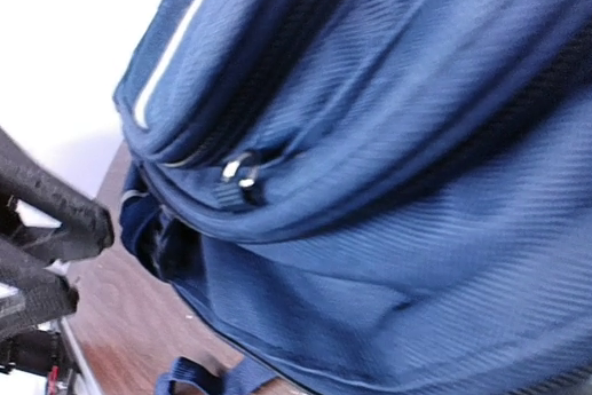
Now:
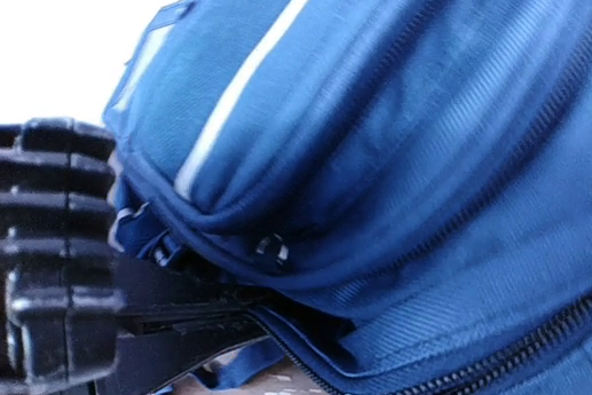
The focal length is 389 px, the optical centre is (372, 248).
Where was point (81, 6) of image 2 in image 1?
[100, 7]
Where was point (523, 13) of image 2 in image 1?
out of view
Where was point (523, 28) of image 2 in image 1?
out of view
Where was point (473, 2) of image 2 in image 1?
out of view
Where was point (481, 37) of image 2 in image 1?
out of view
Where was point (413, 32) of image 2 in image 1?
out of view
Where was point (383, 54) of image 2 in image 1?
out of view
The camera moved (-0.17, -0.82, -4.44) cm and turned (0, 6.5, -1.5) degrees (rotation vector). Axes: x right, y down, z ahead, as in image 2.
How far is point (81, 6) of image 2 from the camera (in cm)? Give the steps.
Same point in image 1: (100, 7)
Lens distortion: too large to triangulate
Depth by eye ≈ 48.6 cm
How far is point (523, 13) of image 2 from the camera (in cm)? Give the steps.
Same point in image 1: out of view, so can't triangulate
Depth by eye ≈ 8.6 cm
